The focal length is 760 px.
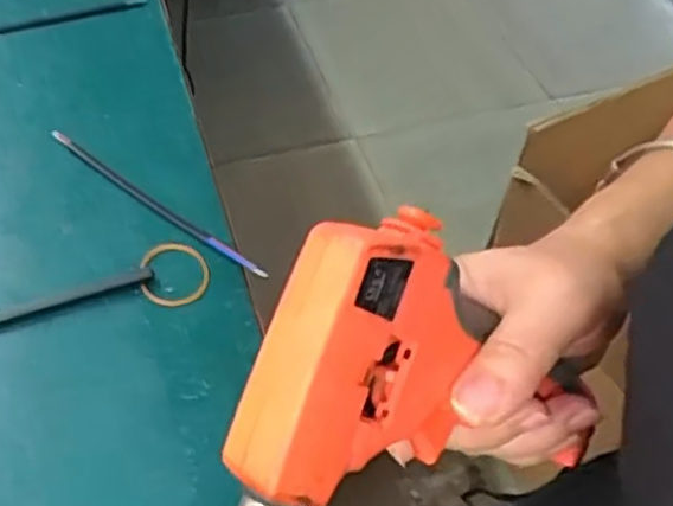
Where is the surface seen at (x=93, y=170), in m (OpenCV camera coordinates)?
(-0.127, -0.043, 0.386)

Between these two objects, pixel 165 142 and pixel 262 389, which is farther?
pixel 165 142

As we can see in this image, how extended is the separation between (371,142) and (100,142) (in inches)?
42.43

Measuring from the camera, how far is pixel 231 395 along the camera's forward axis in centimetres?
33.7

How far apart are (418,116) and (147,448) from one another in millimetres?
1230

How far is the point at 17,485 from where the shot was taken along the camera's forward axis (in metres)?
0.30

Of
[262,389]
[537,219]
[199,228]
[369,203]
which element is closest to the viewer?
[262,389]

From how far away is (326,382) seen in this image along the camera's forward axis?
23.0 centimetres

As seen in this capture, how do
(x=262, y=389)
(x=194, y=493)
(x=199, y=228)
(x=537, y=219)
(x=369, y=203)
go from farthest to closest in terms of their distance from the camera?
(x=369, y=203), (x=537, y=219), (x=199, y=228), (x=194, y=493), (x=262, y=389)

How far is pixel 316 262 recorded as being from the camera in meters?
0.24

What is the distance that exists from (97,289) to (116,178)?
66 mm

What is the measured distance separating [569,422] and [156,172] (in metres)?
0.22

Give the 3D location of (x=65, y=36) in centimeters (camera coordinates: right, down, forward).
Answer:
(-16.3, -13.1, 43.2)

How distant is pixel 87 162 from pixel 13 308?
0.09 m

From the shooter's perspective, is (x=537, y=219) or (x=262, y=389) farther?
(x=537, y=219)

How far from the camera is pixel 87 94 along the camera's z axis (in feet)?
1.35

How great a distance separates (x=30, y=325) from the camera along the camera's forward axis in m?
0.34

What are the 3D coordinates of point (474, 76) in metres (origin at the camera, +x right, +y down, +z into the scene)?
(0.261, -0.344, 1.518)

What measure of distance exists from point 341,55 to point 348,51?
0.60 inches

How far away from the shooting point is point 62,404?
1.065 feet

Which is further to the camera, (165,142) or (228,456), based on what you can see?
(165,142)

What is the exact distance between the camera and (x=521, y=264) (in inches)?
11.44

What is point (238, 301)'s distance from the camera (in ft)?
1.18
